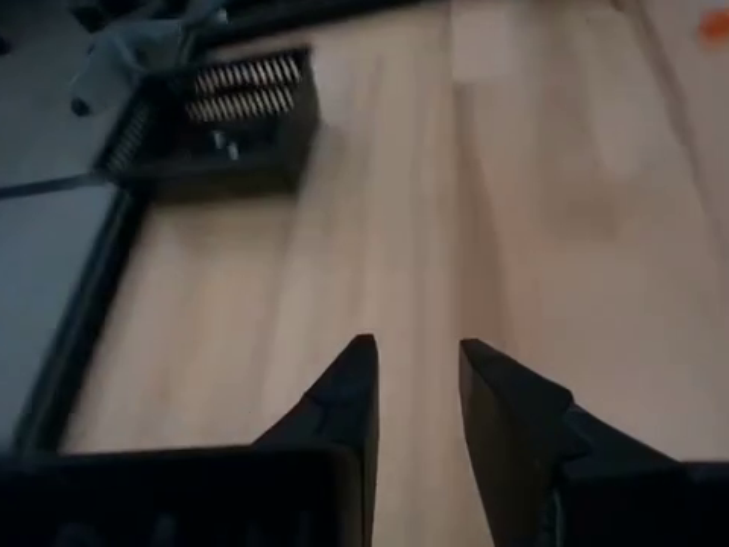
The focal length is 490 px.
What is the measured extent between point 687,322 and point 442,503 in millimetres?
150

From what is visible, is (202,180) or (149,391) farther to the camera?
(202,180)

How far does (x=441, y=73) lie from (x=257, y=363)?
0.256 meters

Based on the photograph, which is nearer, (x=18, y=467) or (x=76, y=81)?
(x=18, y=467)

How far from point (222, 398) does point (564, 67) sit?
32.0 cm

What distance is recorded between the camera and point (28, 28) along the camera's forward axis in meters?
2.859

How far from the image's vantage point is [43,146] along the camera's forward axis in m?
2.181

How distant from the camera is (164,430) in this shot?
0.297 meters

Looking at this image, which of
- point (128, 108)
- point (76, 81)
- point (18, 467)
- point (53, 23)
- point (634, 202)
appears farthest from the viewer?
point (53, 23)

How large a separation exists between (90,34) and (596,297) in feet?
9.984

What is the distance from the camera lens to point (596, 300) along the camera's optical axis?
253 millimetres

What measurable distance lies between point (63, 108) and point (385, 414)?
2.584m

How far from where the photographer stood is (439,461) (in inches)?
9.40

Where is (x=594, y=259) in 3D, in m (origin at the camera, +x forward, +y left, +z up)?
(0.265, -0.128, 0.008)

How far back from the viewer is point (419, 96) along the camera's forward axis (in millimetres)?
374

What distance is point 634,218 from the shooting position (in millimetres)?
269

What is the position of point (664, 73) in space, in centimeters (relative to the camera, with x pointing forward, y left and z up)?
(31.2, -19.9, 13.3)

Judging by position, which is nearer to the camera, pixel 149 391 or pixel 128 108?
pixel 149 391

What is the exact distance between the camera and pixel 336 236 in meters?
0.331

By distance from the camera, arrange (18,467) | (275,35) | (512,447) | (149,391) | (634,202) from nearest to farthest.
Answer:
(18,467) < (512,447) < (634,202) < (149,391) < (275,35)

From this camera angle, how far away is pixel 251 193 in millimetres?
370

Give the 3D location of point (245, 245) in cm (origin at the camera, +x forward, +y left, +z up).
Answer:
(35.2, 8.3, 2.0)

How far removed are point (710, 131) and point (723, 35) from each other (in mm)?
87
